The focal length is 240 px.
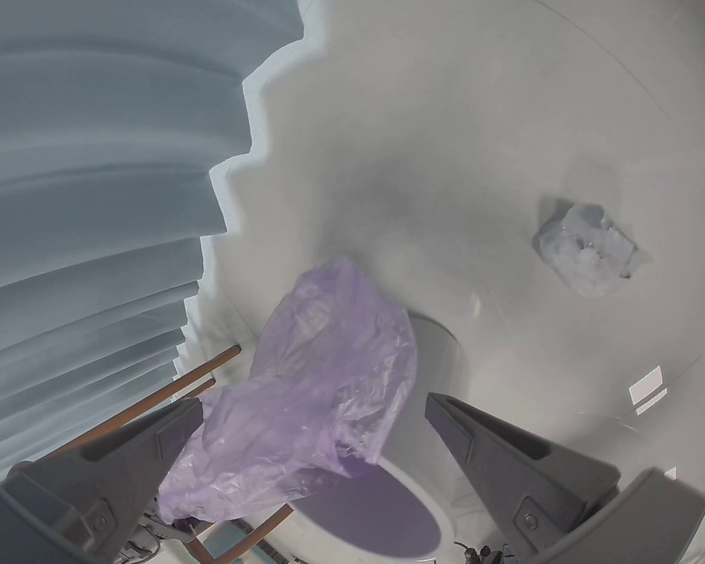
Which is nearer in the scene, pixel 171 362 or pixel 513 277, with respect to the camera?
pixel 513 277

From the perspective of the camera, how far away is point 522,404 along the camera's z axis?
0.295 meters

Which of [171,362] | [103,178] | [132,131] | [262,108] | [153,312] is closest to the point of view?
[132,131]

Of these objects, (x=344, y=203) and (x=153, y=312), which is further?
(x=153, y=312)

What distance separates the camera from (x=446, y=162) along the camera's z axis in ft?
0.868

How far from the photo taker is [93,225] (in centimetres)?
23.7

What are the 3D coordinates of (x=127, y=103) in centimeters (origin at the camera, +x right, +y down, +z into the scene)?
(-26.3, -22.2, 17.5)

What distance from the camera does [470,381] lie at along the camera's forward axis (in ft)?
1.077

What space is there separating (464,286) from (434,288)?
1.54 inches

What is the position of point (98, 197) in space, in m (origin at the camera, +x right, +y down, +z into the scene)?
(-0.387, -0.134, 0.240)

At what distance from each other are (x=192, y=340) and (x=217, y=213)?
621 millimetres

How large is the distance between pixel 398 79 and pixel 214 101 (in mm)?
271

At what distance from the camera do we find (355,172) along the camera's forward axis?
1.054ft

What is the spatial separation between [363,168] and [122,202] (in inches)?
15.20

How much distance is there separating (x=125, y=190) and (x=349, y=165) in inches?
14.50

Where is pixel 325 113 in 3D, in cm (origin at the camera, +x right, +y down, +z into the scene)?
(-3.2, -24.5, 31.0)

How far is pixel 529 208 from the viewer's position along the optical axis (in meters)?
0.235

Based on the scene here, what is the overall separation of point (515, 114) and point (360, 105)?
190mm

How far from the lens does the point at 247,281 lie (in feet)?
1.690

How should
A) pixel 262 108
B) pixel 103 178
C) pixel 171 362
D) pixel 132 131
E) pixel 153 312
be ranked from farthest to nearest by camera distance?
pixel 171 362
pixel 153 312
pixel 262 108
pixel 103 178
pixel 132 131

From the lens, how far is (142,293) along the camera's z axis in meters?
0.441

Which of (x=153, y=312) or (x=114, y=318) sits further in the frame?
(x=153, y=312)

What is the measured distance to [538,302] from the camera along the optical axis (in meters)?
0.256
